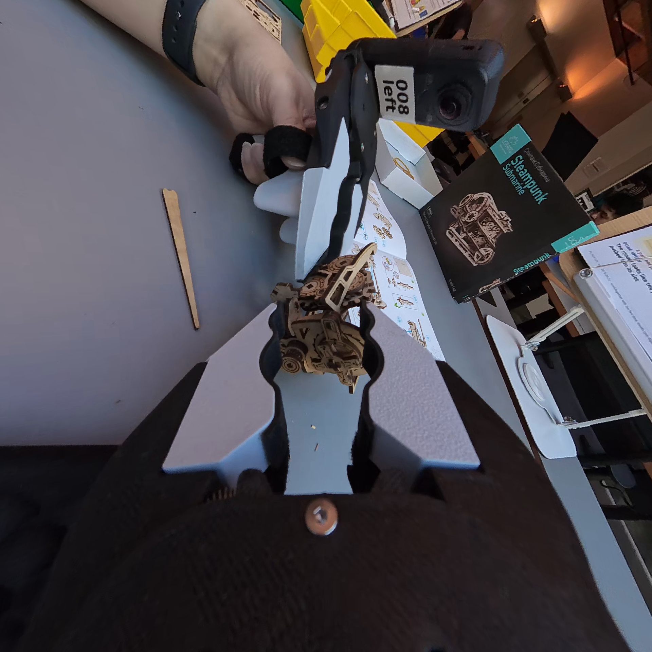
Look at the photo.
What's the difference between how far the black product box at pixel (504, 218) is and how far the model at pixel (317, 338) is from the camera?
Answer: 227mm
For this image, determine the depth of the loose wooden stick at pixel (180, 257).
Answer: 170mm
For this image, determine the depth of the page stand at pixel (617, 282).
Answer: 343mm
